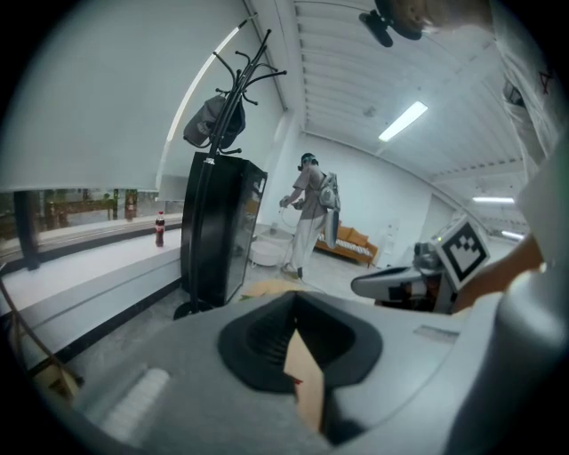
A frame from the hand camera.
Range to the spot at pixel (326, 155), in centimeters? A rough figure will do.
approximately 293cm
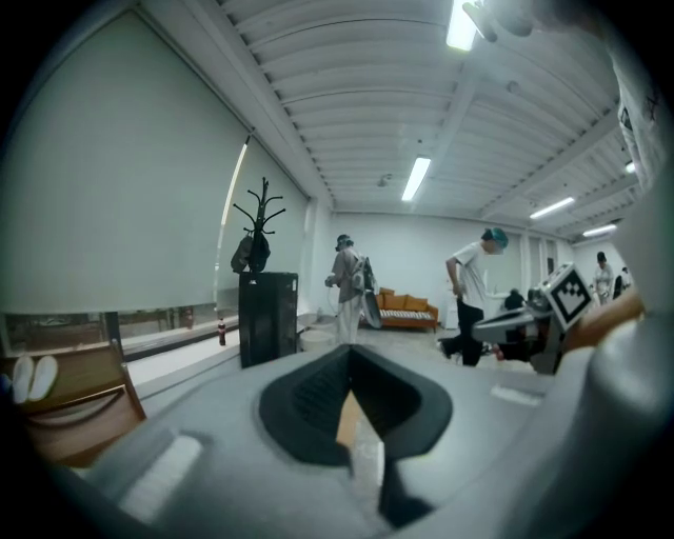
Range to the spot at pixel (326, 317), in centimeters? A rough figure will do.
approximately 230cm
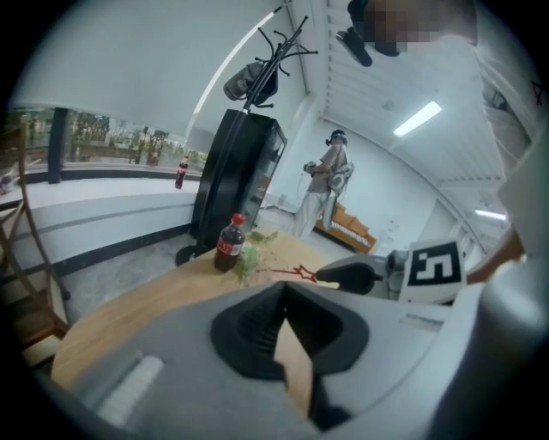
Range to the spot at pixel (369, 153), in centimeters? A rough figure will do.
approximately 260cm
